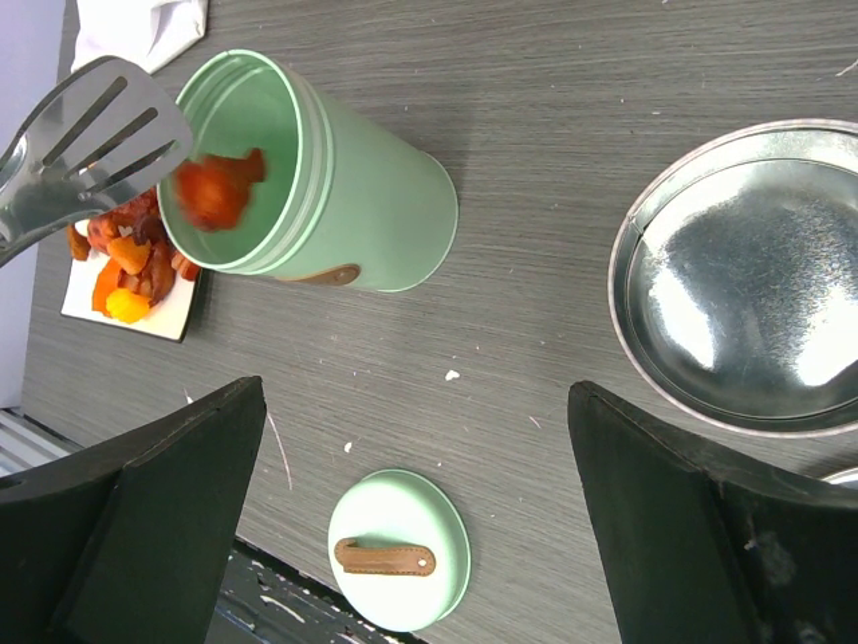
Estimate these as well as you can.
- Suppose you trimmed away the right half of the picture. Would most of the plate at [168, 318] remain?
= yes
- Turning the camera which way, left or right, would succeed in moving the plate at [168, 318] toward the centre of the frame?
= left
